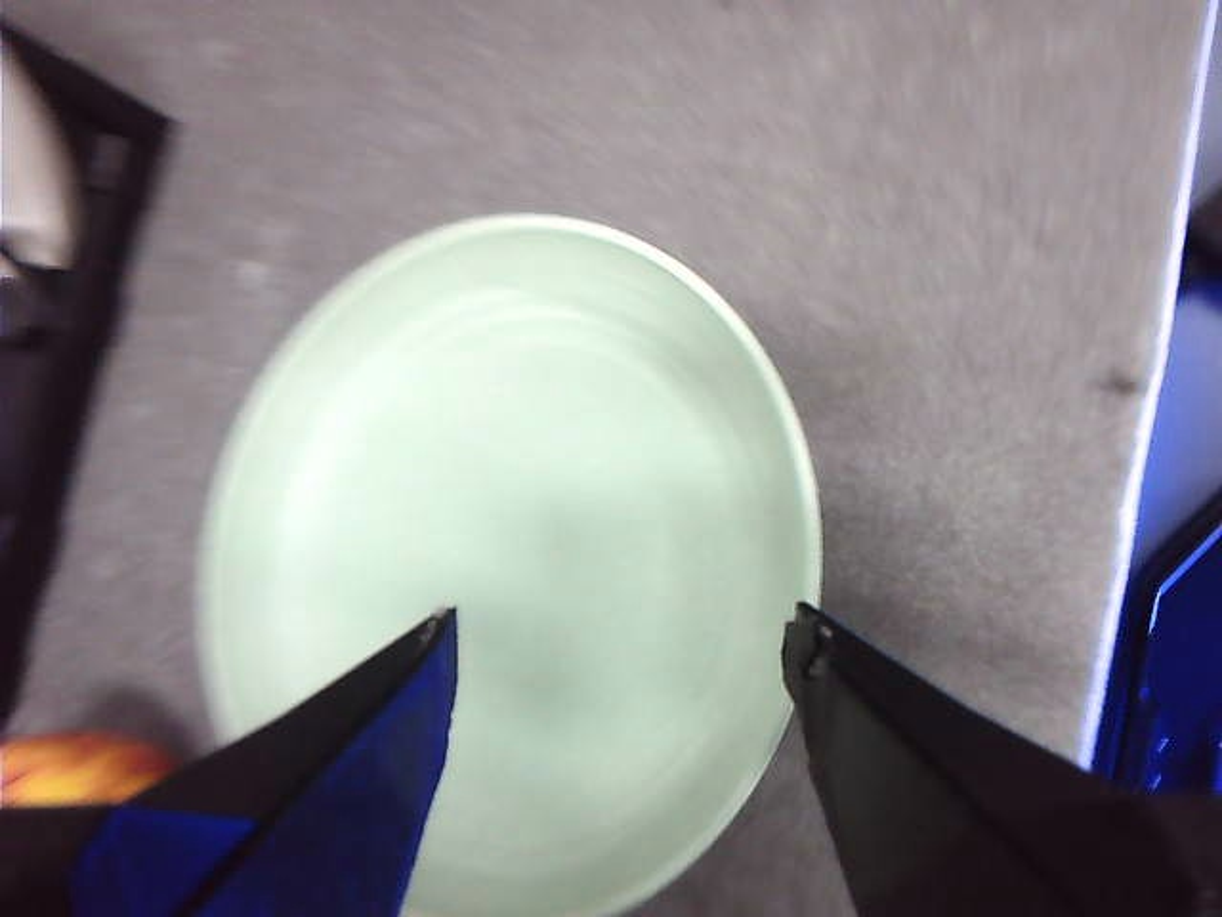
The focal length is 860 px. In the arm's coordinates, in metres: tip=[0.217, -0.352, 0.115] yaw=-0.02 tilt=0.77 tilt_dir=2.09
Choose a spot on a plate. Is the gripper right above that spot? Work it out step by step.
Plate: at (518, 554)
Going straight down, the gripper lands at: (810, 664)
Gap right in the image ≈ -0.085 m
Gap up in the image ≈ 0.034 m
Image right, in the arm's axes = (cos(yaw), sin(yaw)) = (cos(-0.02), sin(-0.02)) = (1.000, -0.020)
Image up, in the arm's axes = (-sin(yaw), cos(yaw)) = (0.020, 1.000)
Move = gap right * image right + gap up * image up = -0.085 * (1.000, -0.020) + 0.034 * (0.020, 1.000) = (-0.084, 0.036) m
Goal = tip + move = (0.217, -0.352) + (-0.084, 0.036) = (0.133, -0.316) m
Distance to move = sqrt((-0.084)^2 + 0.036^2) = 0.091 m
Lined up (within 0.02 m)? 0.091 >= 0.02, so no
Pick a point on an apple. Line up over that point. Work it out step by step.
Apple: at (77, 770)
Going straight down, the gripper lands at: (810, 664)
Gap right in the image ≈ -0.216 m
Gap up in the image ≈ -0.026 m
Image right, in the arm's axes = (cos(yaw), sin(yaw)) = (cos(-0.02), sin(-0.02)) = (1.000, -0.020)
Image up, in the arm's axes = (-sin(yaw), cos(yaw)) = (0.020, 1.000)
Move = gap right * image right + gap up * image up = -0.216 * (1.000, -0.020) + (-0.026) * (0.020, 1.000) = (-0.217, -0.022) m
Goal = tip + move = (0.217, -0.352) + (-0.217, -0.022) = (0.000, -0.374) m
Distance to move = sqrt((-0.217)^2 + (-0.022)^2) = 0.218 m
Lined up to begin with (within 0.02 m)? 0.218 >= 0.02, so no
